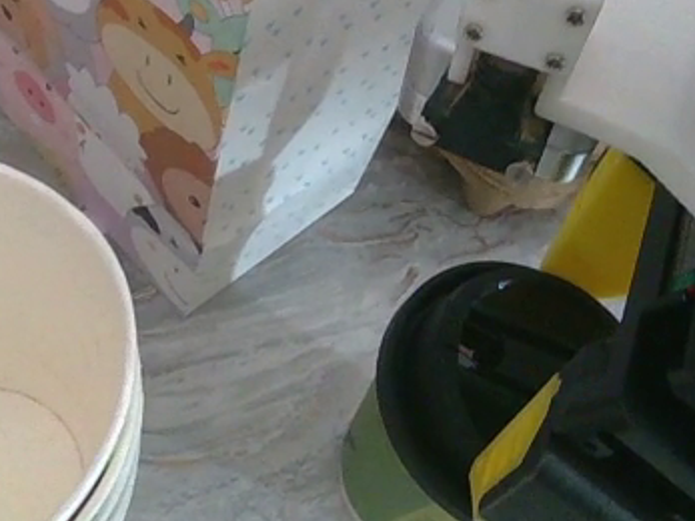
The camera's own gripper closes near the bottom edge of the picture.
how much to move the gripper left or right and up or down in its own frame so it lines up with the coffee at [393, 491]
right 19 mm, then down 118 mm

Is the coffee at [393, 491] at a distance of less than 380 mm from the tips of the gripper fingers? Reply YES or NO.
YES

